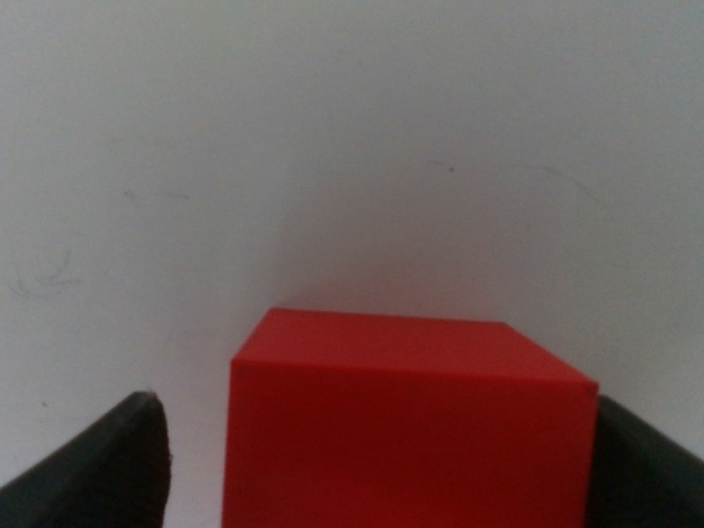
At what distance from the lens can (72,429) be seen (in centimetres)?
13.7

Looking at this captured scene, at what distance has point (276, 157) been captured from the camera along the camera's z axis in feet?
0.45

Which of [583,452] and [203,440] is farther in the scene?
[203,440]

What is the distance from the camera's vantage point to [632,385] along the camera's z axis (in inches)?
5.54

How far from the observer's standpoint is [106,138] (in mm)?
134

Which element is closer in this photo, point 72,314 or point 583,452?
point 583,452

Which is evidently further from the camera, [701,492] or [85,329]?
[85,329]

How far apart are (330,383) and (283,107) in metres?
0.07

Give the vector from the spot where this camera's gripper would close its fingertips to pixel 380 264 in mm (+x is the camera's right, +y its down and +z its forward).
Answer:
(4, -33, 19)

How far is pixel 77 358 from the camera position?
13.6 centimetres

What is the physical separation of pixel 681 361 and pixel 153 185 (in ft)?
0.38

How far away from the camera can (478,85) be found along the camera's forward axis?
0.449ft

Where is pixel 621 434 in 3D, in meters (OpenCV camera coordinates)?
(0.040, 0.026, 0.101)

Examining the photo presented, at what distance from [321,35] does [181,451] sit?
0.09 m

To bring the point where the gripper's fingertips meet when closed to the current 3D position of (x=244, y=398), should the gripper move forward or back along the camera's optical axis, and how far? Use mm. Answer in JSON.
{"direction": "back", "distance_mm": 25}

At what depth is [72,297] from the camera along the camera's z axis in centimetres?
13.5

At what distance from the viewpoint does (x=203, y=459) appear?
13.8 cm

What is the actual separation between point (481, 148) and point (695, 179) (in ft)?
0.14

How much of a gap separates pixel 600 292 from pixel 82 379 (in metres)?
0.11

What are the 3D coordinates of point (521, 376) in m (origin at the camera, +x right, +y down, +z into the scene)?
(0.025, 0.016, 0.098)

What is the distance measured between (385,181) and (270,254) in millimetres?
28

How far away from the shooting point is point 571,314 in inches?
5.49

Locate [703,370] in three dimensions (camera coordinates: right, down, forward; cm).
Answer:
(7.3, 2.2, 14.1)

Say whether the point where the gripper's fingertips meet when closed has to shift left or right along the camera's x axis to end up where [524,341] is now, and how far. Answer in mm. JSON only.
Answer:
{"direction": "right", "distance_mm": 30}

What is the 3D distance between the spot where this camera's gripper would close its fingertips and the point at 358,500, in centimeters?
2.3
